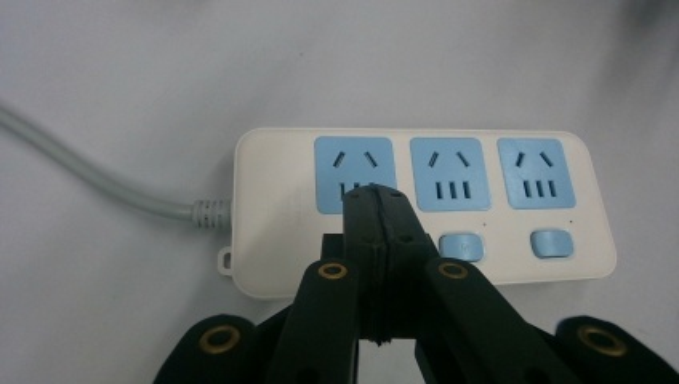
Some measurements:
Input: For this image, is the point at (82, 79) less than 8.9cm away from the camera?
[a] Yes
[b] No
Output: [b]
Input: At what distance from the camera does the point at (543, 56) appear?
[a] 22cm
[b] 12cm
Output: [a]
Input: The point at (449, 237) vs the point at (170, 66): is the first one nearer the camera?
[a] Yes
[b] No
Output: [a]
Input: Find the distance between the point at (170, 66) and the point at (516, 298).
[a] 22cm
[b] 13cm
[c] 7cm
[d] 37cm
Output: [a]
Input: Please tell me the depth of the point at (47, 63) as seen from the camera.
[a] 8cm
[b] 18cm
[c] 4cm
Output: [b]
